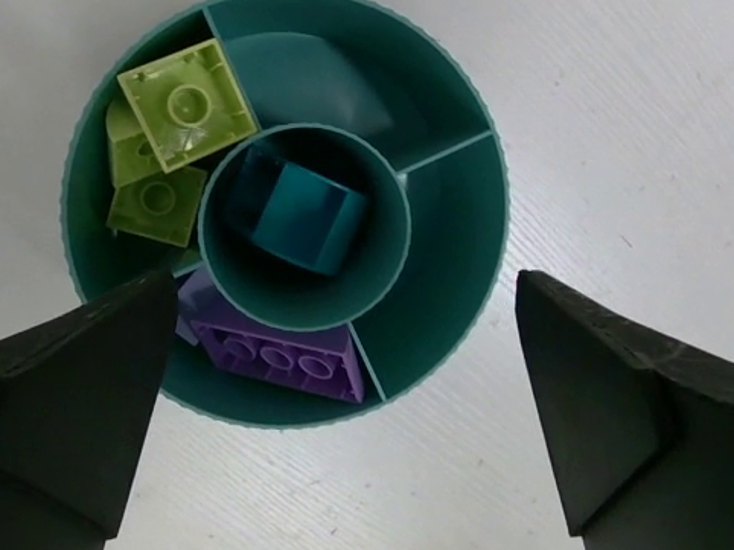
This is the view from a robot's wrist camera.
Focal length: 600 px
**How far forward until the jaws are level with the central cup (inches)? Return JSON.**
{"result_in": 1.1}

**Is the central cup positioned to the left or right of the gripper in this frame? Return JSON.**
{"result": "left"}

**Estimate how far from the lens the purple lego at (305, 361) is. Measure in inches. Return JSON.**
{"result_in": 8.4}

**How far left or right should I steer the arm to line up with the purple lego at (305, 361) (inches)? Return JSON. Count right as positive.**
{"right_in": -0.6}

